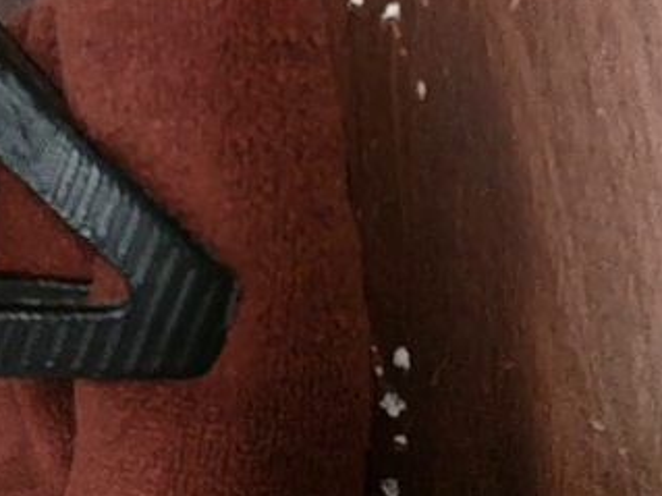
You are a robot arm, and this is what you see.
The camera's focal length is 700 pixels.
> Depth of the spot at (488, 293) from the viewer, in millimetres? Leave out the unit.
109
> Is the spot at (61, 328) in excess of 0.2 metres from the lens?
no
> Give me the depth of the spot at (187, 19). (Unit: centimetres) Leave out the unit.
9.6
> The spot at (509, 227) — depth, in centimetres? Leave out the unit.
10.7
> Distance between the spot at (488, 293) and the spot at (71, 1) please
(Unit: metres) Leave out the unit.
0.079
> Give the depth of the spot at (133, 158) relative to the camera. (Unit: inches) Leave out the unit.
3.6
